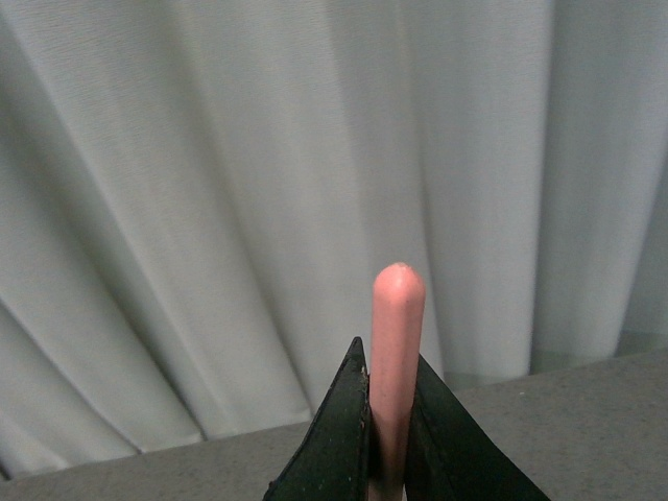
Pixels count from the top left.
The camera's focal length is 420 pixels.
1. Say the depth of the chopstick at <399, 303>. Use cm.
6.9 cm.
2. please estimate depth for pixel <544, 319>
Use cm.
About 54.0 cm.
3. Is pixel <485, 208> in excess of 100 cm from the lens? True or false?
False
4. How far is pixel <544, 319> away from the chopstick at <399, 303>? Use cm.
Just about 54.4 cm.
